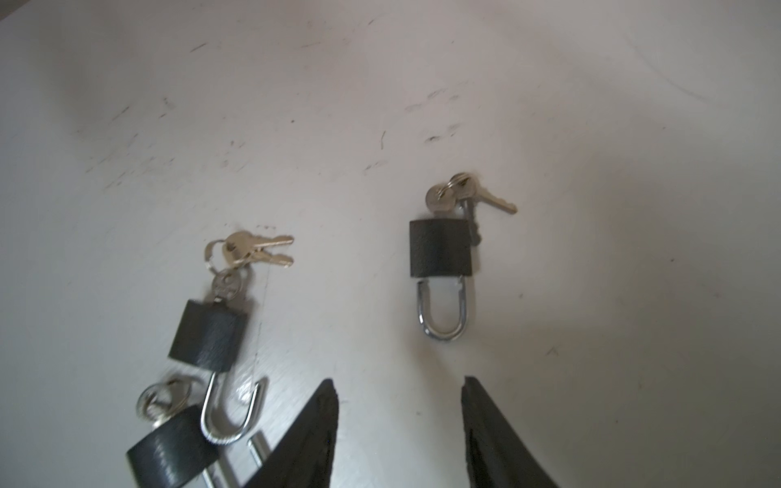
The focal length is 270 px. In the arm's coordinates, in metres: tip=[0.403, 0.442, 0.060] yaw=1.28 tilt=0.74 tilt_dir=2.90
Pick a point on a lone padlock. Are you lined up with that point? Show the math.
Lone padlock: at (439, 249)
Spot straight below the gripper: (401, 368)
Offset right in the image: about 0.021 m
Offset up in the image: about 0.055 m
Image right, in the arm's axes = (cos(yaw), sin(yaw)) = (cos(1.28), sin(1.28)) = (0.287, 0.958)
Image up, in the arm's axes = (-sin(yaw), cos(yaw)) = (-0.958, 0.287)
Move = offset right * image right + offset up * image up = 0.021 * (0.287, 0.958) + 0.055 * (-0.958, 0.287) = (-0.047, 0.036) m
Target = tip + move = (0.403, 0.442) + (-0.047, 0.036) = (0.356, 0.478) m
Length of the move = sqrt((-0.047)^2 + 0.036^2) = 0.059 m
Lined up (within 0.02 m)? 0.059 >= 0.02, so no
